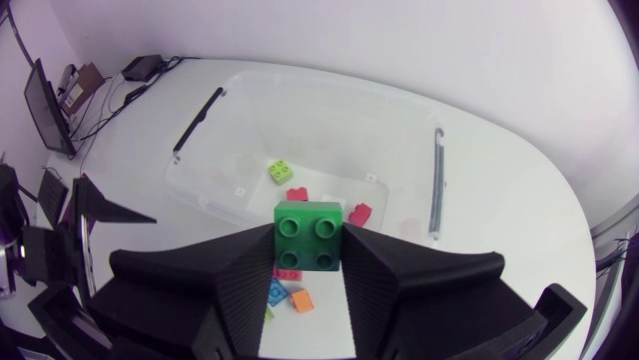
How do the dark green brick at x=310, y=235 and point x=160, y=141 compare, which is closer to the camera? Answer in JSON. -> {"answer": "dark green brick at x=310, y=235"}
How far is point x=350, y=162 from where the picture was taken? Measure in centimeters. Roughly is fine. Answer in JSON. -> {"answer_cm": 35}
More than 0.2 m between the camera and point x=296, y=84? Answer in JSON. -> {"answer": true}
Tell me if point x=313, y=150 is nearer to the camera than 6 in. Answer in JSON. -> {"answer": false}
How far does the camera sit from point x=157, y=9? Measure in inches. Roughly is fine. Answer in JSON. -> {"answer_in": 20}
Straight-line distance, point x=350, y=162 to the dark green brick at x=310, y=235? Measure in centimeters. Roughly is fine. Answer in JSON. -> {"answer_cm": 27}
